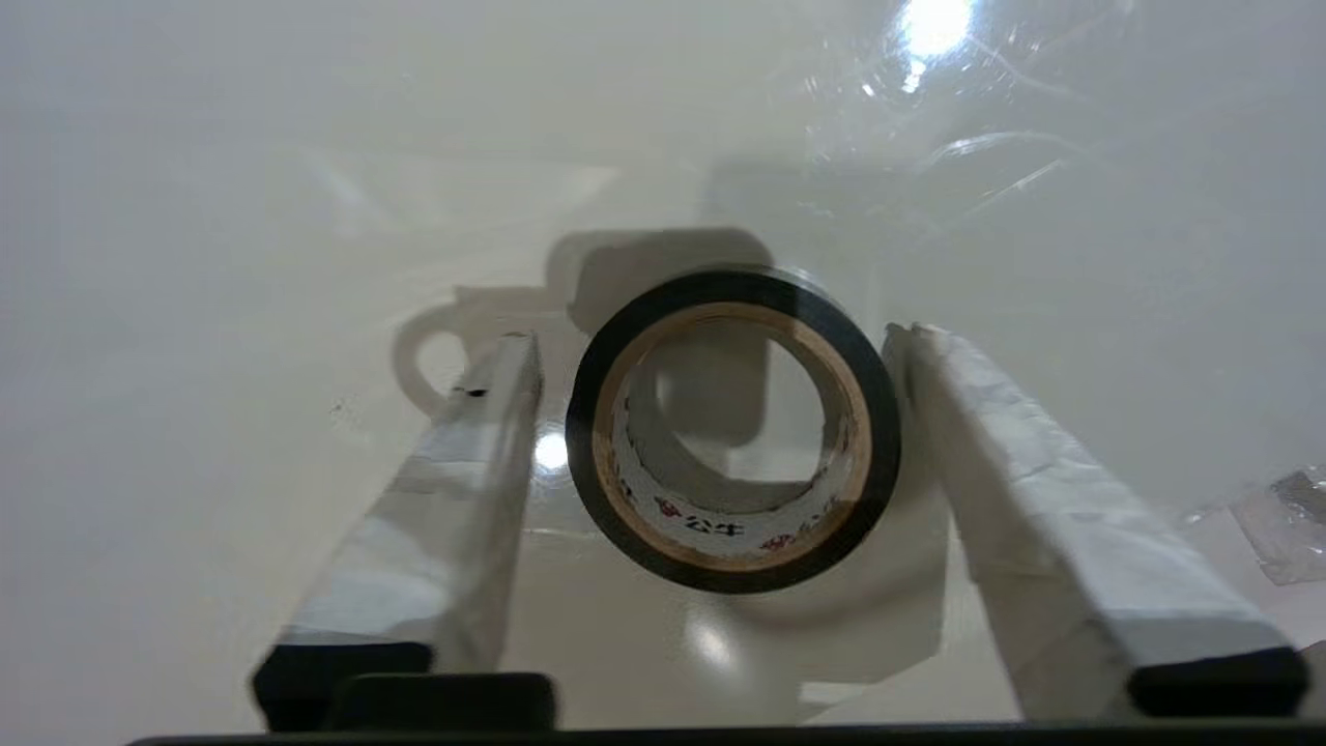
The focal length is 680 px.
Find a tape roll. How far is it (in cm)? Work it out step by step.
Position in the image: (720, 547)
Endpoints: (566, 431), (899, 431)
Size in the image = 899 - 566 = 333 px
Physical size ≈ 7.1 cm
Depth = focal length × physical size / size in the image = 680 × 7.1 / 333 = 14.5 cm
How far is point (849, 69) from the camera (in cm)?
14.4
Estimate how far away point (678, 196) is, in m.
0.16
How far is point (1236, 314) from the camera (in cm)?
14.7
